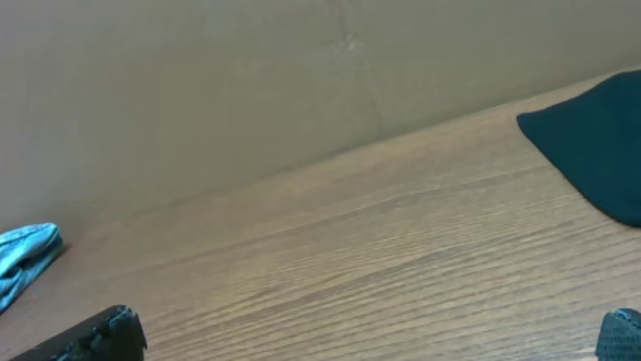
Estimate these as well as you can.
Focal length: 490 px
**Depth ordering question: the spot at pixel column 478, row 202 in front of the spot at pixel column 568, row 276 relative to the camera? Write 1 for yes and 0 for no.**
0

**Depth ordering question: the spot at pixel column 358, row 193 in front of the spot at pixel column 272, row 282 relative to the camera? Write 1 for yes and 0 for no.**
0

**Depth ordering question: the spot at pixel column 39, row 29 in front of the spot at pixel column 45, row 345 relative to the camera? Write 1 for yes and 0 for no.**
0

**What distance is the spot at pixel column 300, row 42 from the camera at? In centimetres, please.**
Estimated at 59.5 centimeters.

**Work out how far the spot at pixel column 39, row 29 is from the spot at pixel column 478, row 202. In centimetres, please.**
57.2 centimeters or so.

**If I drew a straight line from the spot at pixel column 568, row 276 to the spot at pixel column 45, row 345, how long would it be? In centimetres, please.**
I'd say 32.6 centimeters.

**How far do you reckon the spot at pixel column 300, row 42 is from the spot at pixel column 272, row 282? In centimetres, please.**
Close to 29.2 centimeters.

